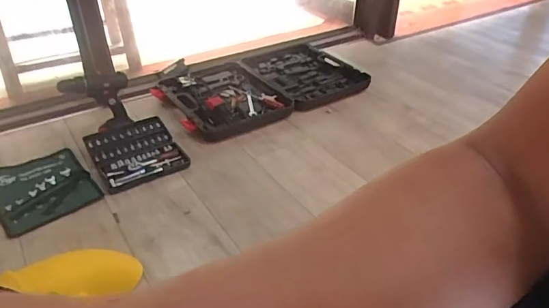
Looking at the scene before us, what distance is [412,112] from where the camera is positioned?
1480 mm

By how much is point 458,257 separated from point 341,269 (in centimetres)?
6.5

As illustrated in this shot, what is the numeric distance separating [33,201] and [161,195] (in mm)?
299

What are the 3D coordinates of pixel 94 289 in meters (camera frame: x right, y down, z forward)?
(-0.327, 0.246, 0.804)

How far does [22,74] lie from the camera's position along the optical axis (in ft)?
4.698

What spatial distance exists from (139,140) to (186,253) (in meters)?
0.421

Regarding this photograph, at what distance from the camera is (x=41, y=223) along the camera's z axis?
1038 millimetres

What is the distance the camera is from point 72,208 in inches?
41.92

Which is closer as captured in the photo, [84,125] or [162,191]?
[162,191]

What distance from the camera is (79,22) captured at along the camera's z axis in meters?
1.238

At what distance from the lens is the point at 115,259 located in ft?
2.817

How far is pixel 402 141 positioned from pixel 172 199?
69.8 centimetres

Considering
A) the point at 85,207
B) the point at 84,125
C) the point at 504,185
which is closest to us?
the point at 504,185

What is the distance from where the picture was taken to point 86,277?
31.40 inches

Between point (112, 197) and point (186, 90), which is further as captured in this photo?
point (186, 90)

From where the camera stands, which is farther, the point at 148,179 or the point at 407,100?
the point at 407,100

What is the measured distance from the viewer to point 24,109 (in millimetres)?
1302

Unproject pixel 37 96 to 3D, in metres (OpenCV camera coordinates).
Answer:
(-0.787, -0.192, 1.471)

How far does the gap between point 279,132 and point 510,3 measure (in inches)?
74.45

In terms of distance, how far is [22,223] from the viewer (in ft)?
3.369

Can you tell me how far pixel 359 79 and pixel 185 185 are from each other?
80.6 centimetres

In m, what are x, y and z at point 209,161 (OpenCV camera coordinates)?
(-0.176, 0.020, 1.203)

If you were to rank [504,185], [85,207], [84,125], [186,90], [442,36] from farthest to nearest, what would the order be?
[442,36] > [186,90] > [84,125] > [85,207] > [504,185]
